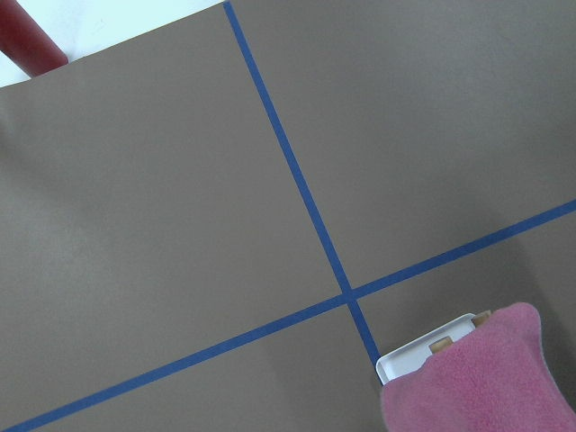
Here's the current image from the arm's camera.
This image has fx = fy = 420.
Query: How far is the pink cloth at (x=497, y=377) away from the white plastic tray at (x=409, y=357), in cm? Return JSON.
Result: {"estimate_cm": 13.5}
